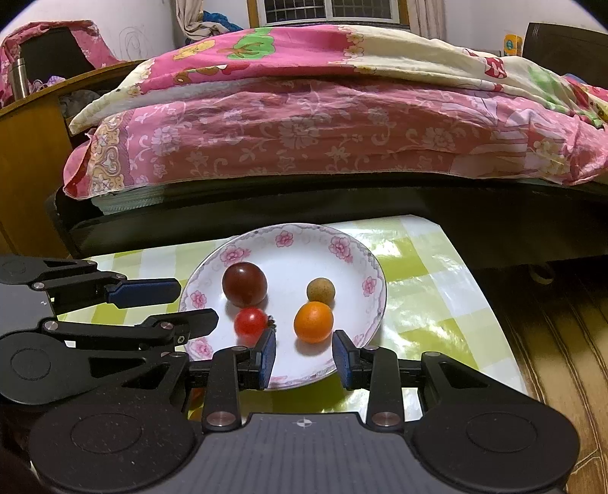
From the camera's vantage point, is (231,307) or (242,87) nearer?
(231,307)

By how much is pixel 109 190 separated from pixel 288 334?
315mm

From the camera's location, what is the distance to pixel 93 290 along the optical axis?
135mm

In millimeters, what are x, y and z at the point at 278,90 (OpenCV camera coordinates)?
(-33, -208, 282)

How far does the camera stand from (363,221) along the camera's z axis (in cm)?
32.9

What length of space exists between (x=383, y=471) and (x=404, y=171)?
0.315 m

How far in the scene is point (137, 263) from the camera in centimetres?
32.6

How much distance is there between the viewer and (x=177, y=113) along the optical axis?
281 mm

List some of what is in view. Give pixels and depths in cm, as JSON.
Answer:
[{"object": "table", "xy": [429, 266], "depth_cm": 27.4}, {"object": "dark red plum", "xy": [244, 283], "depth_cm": 24.0}, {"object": "small red tomato", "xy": [250, 321], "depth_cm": 21.7}, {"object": "white floral plate", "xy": [357, 251], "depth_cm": 26.3}, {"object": "orange fruit", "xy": [314, 321], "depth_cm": 21.1}, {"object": "small brown longan", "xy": [321, 291], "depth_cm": 24.0}]

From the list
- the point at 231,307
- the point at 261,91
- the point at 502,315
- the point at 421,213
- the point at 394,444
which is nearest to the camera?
the point at 394,444

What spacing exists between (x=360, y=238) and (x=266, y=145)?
0.485 ft

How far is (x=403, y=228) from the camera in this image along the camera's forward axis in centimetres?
31.4

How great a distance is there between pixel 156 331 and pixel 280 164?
240mm

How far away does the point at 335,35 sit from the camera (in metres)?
0.286

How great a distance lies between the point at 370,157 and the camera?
30.2 cm

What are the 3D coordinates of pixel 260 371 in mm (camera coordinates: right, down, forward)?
(-16, 37, 96)

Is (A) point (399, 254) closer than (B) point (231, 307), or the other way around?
(B) point (231, 307)

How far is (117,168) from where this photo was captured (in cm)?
30.4
